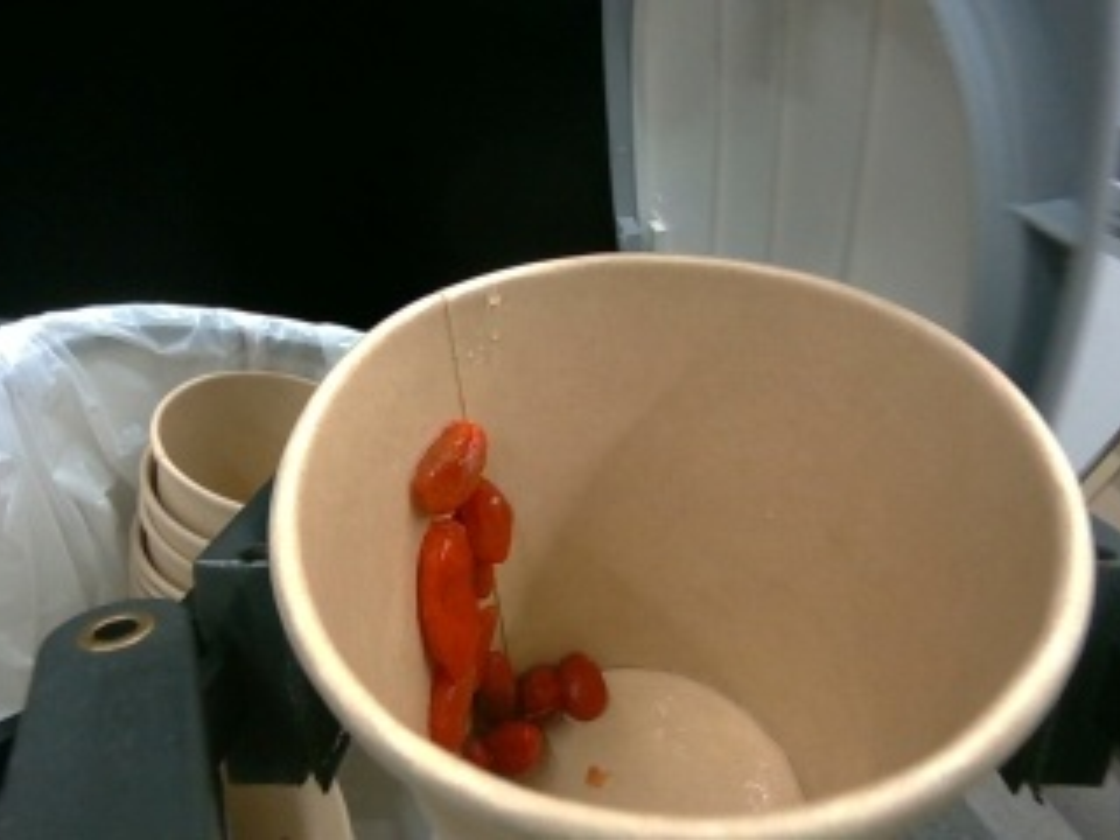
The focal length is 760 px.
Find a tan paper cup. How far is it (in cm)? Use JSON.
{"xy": [680, 540], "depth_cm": 13.2}
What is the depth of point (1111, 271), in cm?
121.0
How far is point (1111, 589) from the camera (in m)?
0.069
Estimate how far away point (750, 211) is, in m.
0.187
